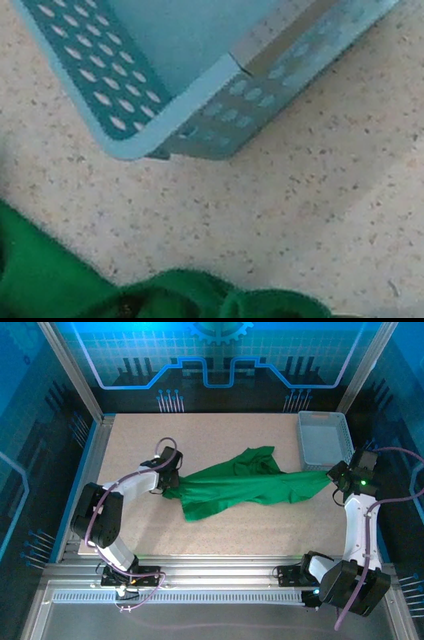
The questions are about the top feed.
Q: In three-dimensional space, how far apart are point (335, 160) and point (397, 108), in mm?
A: 39 millimetres
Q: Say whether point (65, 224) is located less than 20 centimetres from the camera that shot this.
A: No
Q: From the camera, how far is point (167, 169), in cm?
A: 34.5 centimetres
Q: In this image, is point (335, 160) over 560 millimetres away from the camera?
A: No
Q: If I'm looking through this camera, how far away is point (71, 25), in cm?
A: 31.5 centimetres
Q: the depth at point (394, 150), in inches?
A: 11.2 inches
